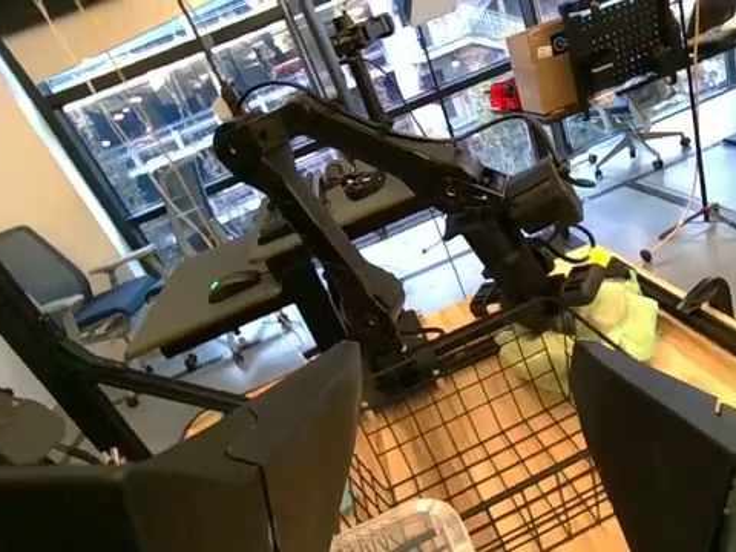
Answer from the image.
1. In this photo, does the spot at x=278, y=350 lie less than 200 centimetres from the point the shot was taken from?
no
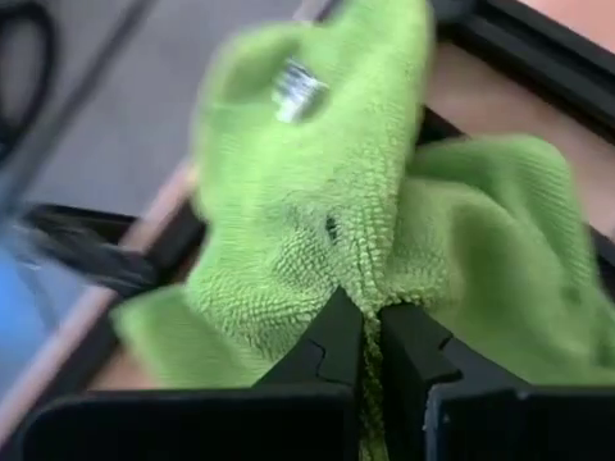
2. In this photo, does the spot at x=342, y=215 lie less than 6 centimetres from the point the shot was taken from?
no
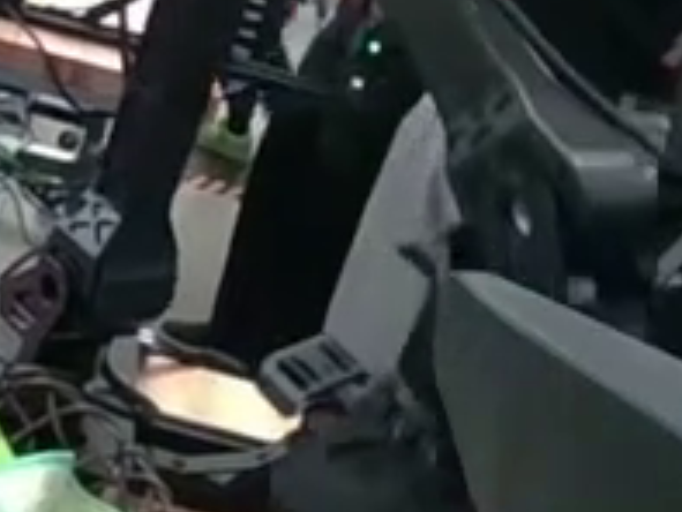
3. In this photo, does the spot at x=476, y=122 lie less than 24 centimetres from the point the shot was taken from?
no
